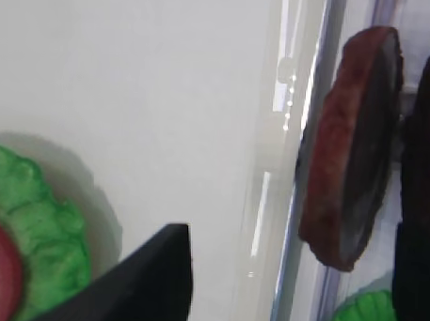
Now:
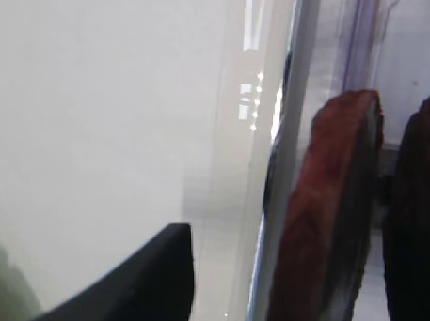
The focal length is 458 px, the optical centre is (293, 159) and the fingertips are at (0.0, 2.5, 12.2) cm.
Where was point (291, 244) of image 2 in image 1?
[325, 129]
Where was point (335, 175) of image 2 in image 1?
[359, 76]
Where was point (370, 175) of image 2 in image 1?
[390, 112]
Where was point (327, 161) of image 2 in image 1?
[354, 67]
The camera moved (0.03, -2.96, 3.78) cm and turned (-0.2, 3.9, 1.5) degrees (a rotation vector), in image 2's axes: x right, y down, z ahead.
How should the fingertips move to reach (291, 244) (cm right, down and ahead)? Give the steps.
In image 1: (325, 129)
Lens distortion: small
With the camera's turn undone = (325, 129) rotated by (0.2, -3.9, -1.5) degrees = (293, 127)
Parallax in y = 127 - 244 = -117 px
Pixels from centre = 127 - 159 = -32 px
Depth = (focal length * move down - pixels from centre * move ahead) / parallax = (458 * (-2.96) - (-32) * 3.78) / (-117) = (-1355.68 - (-120.96)) / (-117) = -1234.72 / (-117) = 10.6 cm
Right of the camera = (x - centre x) * depth / focal length = (291 - 293) * 10.6 / 458 = 0.0 cm
Down from the camera = (y - centre y) * depth / focal length = (244 - 159) * 10.6 / 458 = 2.0 cm
Offset = (right, down, depth) - fingertips = (0.0, 2.0, 10.6) - (0.0, 2.5, 12.2) = (0.0, -0.5, -1.6) cm
Between the fingers? maybe
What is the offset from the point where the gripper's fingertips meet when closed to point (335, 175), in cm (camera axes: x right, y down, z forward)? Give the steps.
In image 1: (359, 76)
Lens distortion: small
With the camera's turn undone = (359, 76) rotated by (0.2, -3.9, -1.5) degrees = (325, 74)
Parallax in y = 74 - 175 = -101 px
Pixels from centre = 74 - 159 = -85 px
Depth = (focal length * move down - pixels from centre * move ahead) / parallax = (458 * (-2.96) - (-85) * 3.78) / (-101) = (-1355.68 - (-321.3)) / (-101) = -1034.38 / (-101) = 10.2 cm
Right of the camera = (x - centre x) * depth / focal length = (335 - 293) * 10.2 / 458 = 0.9 cm
Down from the camera = (y - centre y) * depth / focal length = (175 - 159) * 10.2 / 458 = 0.4 cm
Offset = (right, down, depth) - fingertips = (0.9, 0.4, 10.2) - (0.0, 2.5, 12.2) = (0.9, -2.1, -2.0) cm
Between the fingers? no
